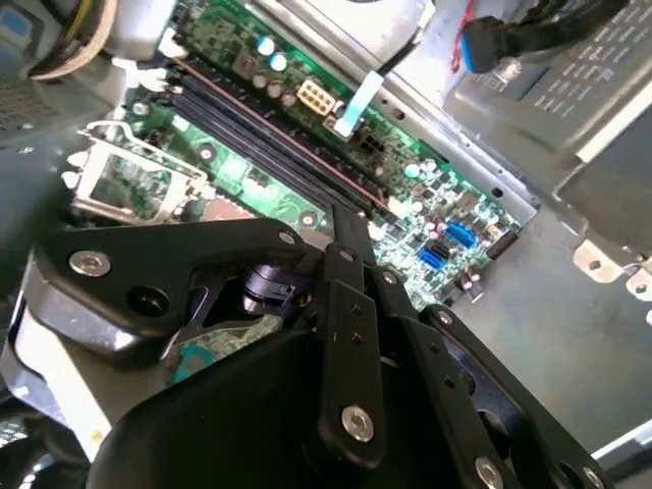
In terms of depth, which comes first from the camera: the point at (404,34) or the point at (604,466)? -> point at (604,466)
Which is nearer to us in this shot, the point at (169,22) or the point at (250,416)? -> point at (250,416)
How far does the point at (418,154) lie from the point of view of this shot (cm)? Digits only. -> 24.6
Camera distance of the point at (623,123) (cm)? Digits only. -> 10.8
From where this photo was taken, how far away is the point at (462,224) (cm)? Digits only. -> 26.6
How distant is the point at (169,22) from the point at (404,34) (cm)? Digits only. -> 12.9
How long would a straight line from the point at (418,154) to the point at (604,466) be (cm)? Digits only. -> 17.5
